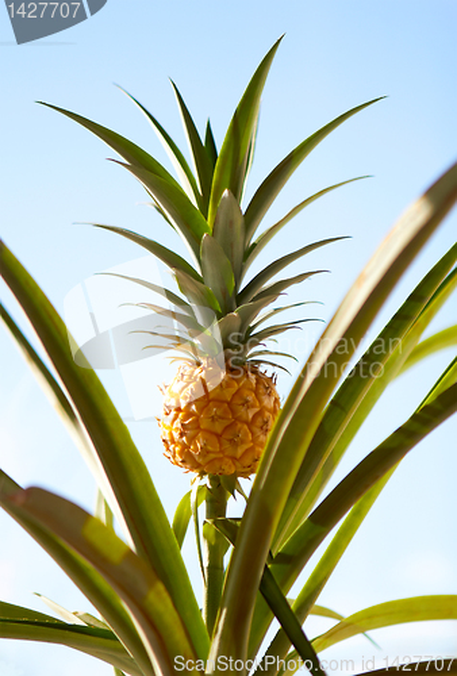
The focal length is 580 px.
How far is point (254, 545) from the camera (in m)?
0.295
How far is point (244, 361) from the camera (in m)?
0.455
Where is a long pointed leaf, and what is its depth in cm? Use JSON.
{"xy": [239, 138], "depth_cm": 46.3}
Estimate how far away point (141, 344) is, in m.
0.469
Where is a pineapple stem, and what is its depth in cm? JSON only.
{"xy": [214, 552], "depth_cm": 41.4}
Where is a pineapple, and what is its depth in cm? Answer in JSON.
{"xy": [215, 280], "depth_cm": 44.9}
